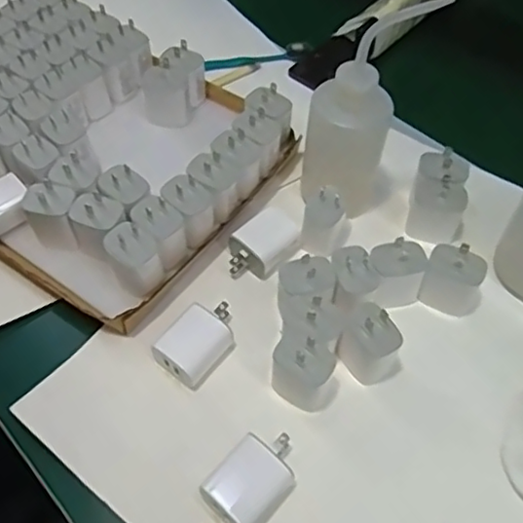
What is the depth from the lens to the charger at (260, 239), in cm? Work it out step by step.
Edge pixels: (228, 243), (298, 243)
True span across the view ≈ 5.8 cm
Span in the image = 298 - 228 = 70 px
Focal length ≈ 620 px
Distance from the camera = focal length · true span / span in the image = 620 · 5.8 / 70 = 51.4 cm
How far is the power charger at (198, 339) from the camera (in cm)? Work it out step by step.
Edge pixels: (228, 304), (169, 372)
True span across the view ≈ 6.7 cm
Span in the image = √((228 - 169)² + (372 - 304)²) = 90 px
Distance from the camera = focal length · true span / span in the image = 620 · 6.7 / 90 = 46.2 cm
